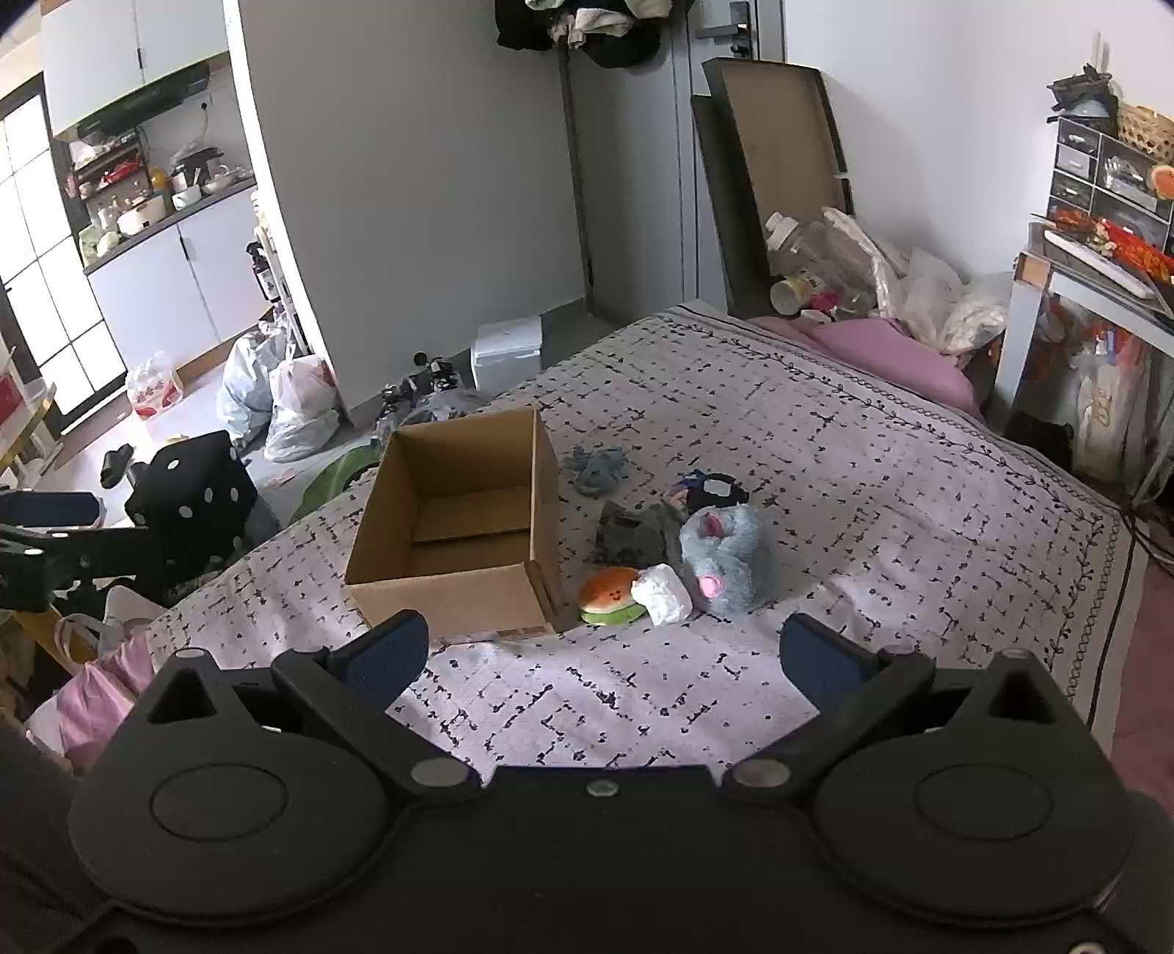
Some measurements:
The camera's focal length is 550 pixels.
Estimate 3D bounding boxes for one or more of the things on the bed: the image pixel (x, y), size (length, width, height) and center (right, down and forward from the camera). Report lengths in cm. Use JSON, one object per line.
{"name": "blue fluffy plush toy", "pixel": [724, 549], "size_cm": [9.3, 6.3, 6.2], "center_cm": [10.7, 7.2, 41.9]}
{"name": "hamburger plush toy", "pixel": [606, 599], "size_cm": [5.0, 4.1, 2.3], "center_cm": [1.9, 9.9, 43.6]}
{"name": "cardboard box", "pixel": [458, 528], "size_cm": [21.3, 17.3, 8.4], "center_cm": [-11.1, 4.1, 48.4]}

